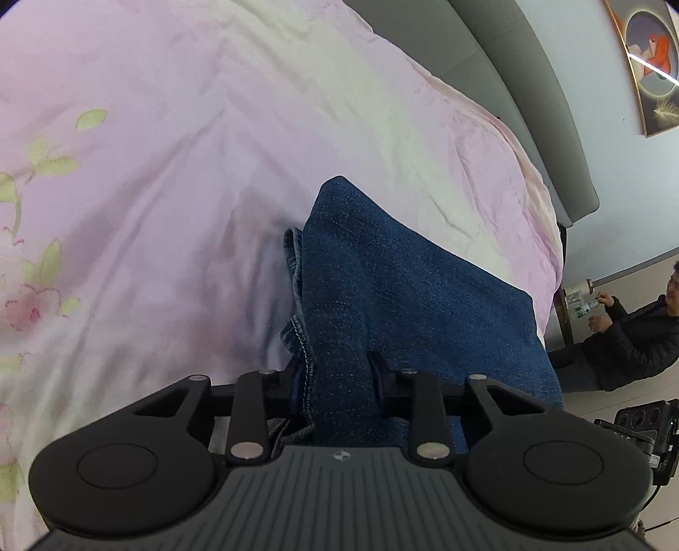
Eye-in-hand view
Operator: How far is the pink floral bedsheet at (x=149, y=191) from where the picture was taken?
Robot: 13.4 centimeters
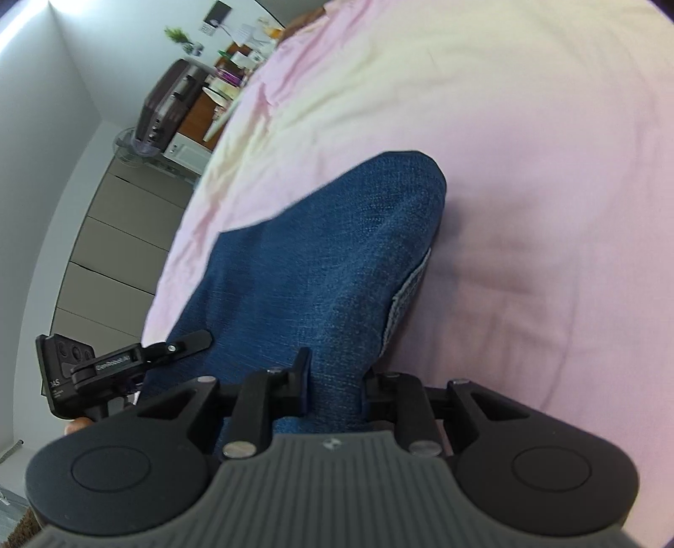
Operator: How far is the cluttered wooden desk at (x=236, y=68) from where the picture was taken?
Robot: 117.1 centimeters
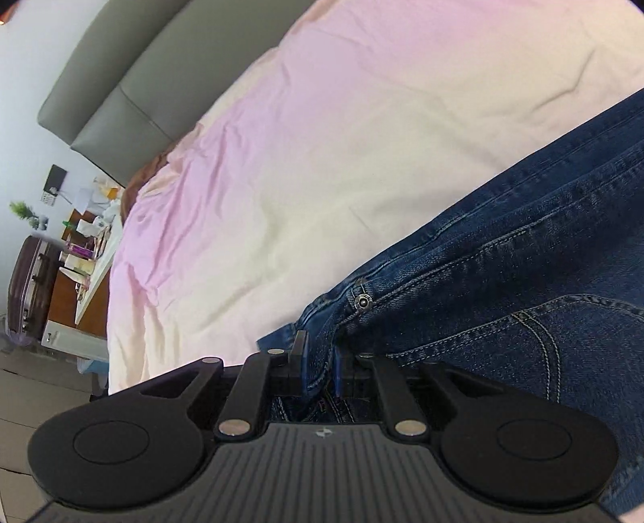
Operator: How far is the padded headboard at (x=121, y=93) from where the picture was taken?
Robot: 59.8 centimeters
